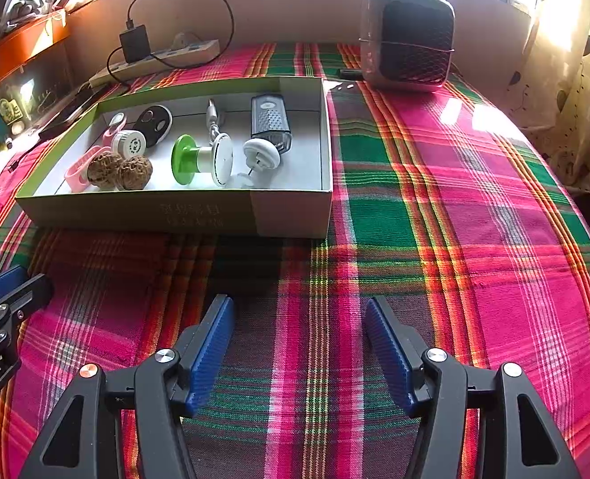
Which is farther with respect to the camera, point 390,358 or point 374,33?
point 374,33

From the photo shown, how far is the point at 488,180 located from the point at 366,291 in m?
0.16

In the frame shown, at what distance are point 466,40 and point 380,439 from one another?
2.170 feet

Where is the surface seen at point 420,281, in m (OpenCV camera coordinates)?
(0.066, 0.022, 0.133)

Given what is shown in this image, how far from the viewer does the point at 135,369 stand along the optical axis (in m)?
0.07

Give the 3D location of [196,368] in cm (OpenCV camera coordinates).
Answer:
(-2.9, 3.8, 7.1)

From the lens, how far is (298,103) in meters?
0.23

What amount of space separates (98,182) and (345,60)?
15.00 inches

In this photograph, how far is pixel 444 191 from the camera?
6.80 inches

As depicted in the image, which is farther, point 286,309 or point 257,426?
point 286,309

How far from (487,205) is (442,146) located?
74 millimetres

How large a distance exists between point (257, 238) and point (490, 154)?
0.766ft

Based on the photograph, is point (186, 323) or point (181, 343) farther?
point (186, 323)

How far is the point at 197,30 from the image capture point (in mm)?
400

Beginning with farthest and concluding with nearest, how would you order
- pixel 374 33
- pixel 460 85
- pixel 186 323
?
1. pixel 460 85
2. pixel 374 33
3. pixel 186 323

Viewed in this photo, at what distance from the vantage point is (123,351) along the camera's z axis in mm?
110

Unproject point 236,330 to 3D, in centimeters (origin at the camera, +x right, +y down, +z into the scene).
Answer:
(-2.7, 4.2, 12.0)

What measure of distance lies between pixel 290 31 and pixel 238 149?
395 millimetres

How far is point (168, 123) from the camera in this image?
0.20 meters

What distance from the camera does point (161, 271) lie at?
138 mm

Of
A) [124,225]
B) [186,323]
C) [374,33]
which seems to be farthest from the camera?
[374,33]

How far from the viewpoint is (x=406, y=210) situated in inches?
6.41

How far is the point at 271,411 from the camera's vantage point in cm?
9.8
